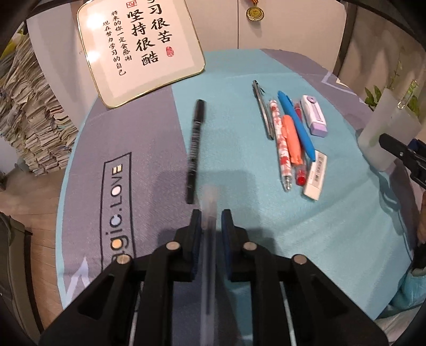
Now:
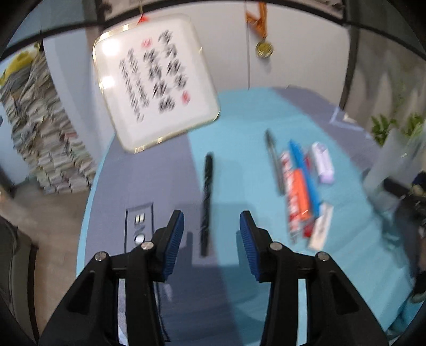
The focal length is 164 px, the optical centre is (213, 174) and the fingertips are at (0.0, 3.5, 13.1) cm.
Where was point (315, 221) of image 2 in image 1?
[308, 168]
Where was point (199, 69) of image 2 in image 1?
[184, 24]
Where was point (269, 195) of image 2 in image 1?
[258, 140]
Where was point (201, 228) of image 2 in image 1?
[185, 172]
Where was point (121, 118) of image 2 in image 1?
[103, 73]
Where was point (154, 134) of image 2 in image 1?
[136, 87]
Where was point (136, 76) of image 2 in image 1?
[119, 33]
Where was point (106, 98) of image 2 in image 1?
[88, 56]
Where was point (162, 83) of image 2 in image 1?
[146, 39]
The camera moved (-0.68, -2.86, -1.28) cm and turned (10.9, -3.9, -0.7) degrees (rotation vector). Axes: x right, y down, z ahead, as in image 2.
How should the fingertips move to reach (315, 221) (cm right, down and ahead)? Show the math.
Same point in image 1: (308, 168)
Lens distortion: too large to triangulate
Estimated depth ≈ 14.5 cm
Right of the camera ≈ 10.8 cm
Down from the camera ≈ 5.0 cm
Offset = (right, down, depth) − fingertips = (10.8, 5.0, 14.5) − (0.0, 3.5, 13.1) = (10.8, 1.5, 1.4) cm
Would the fingertips close on that exact spot? no
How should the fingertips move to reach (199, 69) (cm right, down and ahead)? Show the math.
Same point in image 1: (184, 24)
Lens distortion: too large to triangulate
Estimated depth ≈ 25.4 cm
Right of the camera ≈ -2.5 cm
Down from the camera ≈ -19.0 cm
Offset = (right, down, depth) − fingertips = (-2.5, -19.0, 25.4) − (0.0, 3.5, 13.1) = (-2.5, -22.5, 12.3) cm
Would the fingertips close on that exact spot? no
